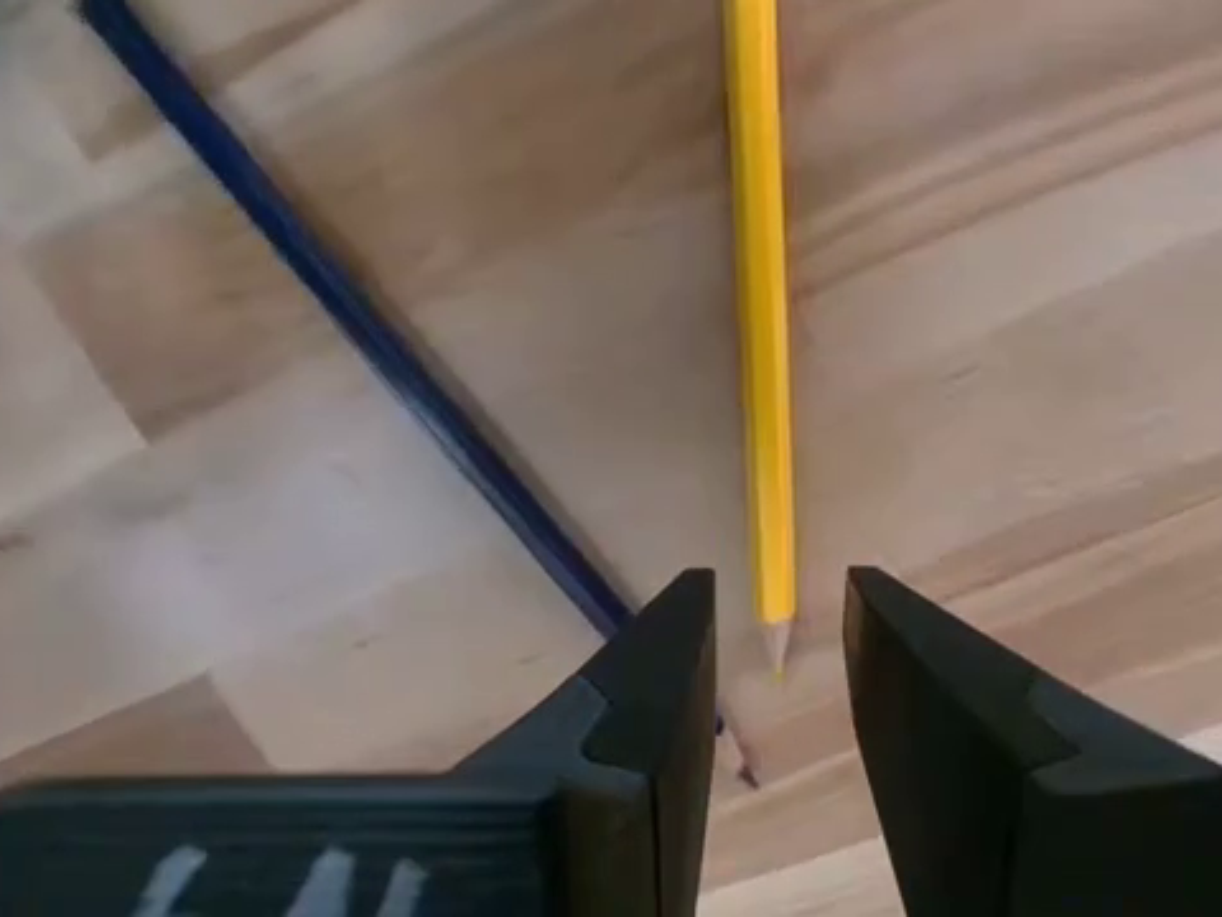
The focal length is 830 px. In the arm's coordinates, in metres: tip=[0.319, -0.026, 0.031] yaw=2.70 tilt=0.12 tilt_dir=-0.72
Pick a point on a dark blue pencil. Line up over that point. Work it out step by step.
Dark blue pencil: pixel (365, 345)
Going straight down, the gripper lands at: (795, 497)
Offset right in the picture ≈ -0.075 m
Offset up in the picture ≈ 0.025 m
Picture right, in the arm's axes = (cos(yaw), sin(yaw)) = (cos(2.70), sin(2.70)) = (-0.904, 0.427)
Picture up, in the arm's axes = (-sin(yaw), cos(yaw)) = (-0.427, -0.904)
Move = offset right * picture right + offset up * picture up = -0.075 * (-0.904, 0.427) + 0.025 * (-0.427, -0.904) = (0.057, -0.055) m
Target = tip + move = (0.319, -0.026) + (0.057, -0.055) = (0.376, -0.081) m
Distance to move = sqrt(0.057^2 + (-0.055)^2) = 0.079 m
Lined up to begin with (within 0.02 m)? 0.079 >= 0.02, so no
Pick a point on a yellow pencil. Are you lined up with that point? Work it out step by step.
Yellow pencil: pixel (757, 304)
Going straight down, the gripper lands at: (795, 497)
Offset right in the picture ≈ -0.008 m
Offset up in the picture ≈ 0.033 m
Picture right, in the arm's axes = (cos(yaw), sin(yaw)) = (cos(2.70), sin(2.70)) = (-0.904, 0.427)
Picture up, in the arm's axes = (-sin(yaw), cos(yaw)) = (-0.427, -0.904)
Move = offset right * picture right + offset up * picture up = -0.008 * (-0.904, 0.427) + 0.033 * (-0.427, -0.904) = (-0.007, -0.033) m
Target = tip + move = (0.319, -0.026) + (-0.007, -0.033) = (0.312, -0.059) m
Distance to move = sqrt((-0.007)^2 + (-0.033)^2) = 0.034 m
Lined up (within 0.02 m)? 0.034 >= 0.02, so no
